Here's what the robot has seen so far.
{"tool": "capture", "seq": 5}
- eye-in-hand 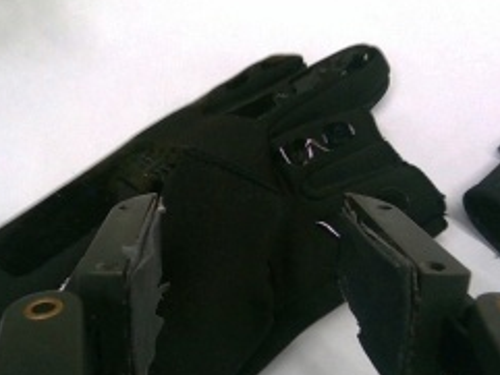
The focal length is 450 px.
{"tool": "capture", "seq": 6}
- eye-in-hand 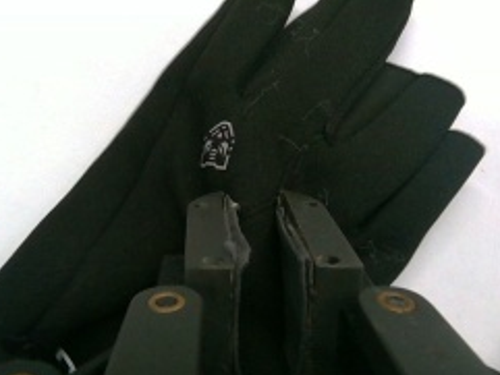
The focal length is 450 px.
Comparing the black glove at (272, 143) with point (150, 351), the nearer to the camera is point (150, 351).
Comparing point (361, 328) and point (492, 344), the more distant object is point (492, 344).
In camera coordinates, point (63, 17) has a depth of 152mm.
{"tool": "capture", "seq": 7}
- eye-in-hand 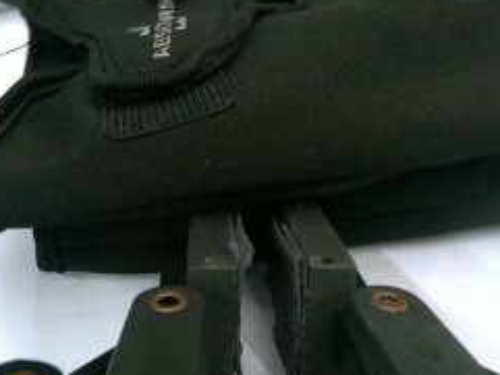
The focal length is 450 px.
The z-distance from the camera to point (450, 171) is 105mm.
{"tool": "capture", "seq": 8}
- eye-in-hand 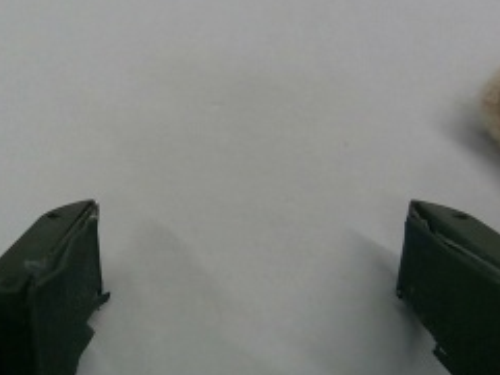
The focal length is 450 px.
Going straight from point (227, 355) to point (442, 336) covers 43mm.
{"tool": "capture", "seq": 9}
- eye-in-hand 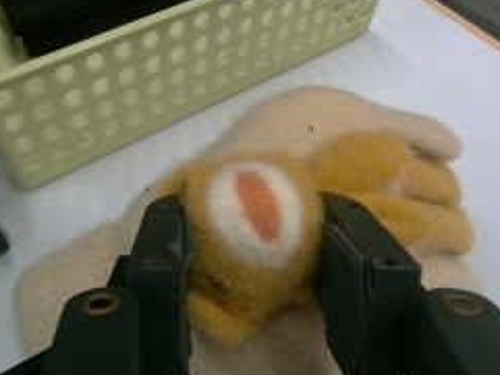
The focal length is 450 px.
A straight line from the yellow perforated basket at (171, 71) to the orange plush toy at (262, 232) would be 178mm long.
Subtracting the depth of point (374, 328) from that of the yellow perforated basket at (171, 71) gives 173mm.
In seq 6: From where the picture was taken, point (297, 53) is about 129mm away.
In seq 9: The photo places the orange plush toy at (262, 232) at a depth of 92mm.
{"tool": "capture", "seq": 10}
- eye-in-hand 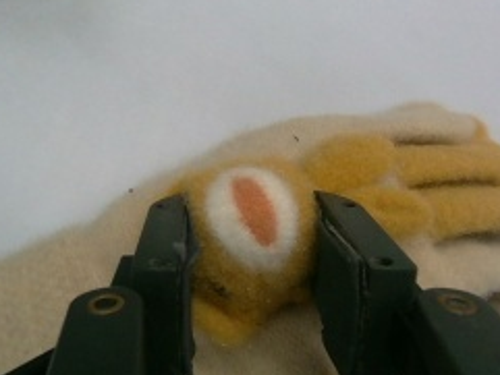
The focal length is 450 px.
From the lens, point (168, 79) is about 206mm away.
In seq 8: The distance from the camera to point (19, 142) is 122mm.
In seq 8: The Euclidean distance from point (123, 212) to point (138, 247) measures 11mm.
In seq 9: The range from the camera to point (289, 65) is 313mm.
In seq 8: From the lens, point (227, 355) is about 97mm away.
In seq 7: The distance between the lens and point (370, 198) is 103mm.
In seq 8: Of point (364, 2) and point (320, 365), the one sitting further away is point (364, 2).
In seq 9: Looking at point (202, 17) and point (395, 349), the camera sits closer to point (395, 349).
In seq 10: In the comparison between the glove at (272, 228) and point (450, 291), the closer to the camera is point (450, 291).
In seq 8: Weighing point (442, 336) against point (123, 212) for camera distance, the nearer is point (442, 336).
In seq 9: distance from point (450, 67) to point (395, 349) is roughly 302mm
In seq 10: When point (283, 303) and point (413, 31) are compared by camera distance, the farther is point (413, 31).
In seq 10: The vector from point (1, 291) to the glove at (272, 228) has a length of 101mm.
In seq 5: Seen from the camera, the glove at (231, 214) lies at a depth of 142mm.
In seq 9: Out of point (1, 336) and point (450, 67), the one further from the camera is point (450, 67).
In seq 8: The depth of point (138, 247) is 108mm.
